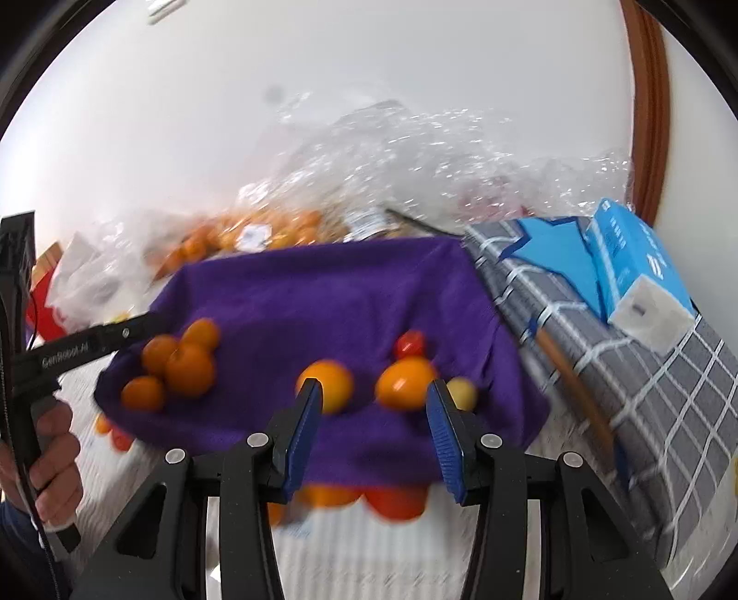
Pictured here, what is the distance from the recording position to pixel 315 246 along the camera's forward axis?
0.28 meters

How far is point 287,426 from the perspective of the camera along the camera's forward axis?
8.2 centimetres

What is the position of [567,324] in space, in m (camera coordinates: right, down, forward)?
(0.125, 0.006, 0.154)

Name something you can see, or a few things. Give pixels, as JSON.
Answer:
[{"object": "blue tissue pack", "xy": [636, 272]}]

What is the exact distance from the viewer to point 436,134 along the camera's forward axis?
12.90 inches

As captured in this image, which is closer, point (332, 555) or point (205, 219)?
point (332, 555)

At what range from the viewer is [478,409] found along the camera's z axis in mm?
158

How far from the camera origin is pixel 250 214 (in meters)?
0.38

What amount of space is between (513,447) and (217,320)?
283mm

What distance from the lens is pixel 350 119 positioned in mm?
330

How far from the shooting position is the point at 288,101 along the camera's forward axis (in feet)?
1.04

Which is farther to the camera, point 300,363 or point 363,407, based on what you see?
point 300,363

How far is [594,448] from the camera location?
0.13m

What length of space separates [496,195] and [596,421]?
29.2 centimetres

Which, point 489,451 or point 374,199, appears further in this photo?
point 374,199

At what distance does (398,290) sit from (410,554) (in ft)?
0.68

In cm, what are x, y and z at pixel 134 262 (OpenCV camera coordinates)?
(-33.3, -7.2, 28.5)

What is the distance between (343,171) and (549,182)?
304 mm
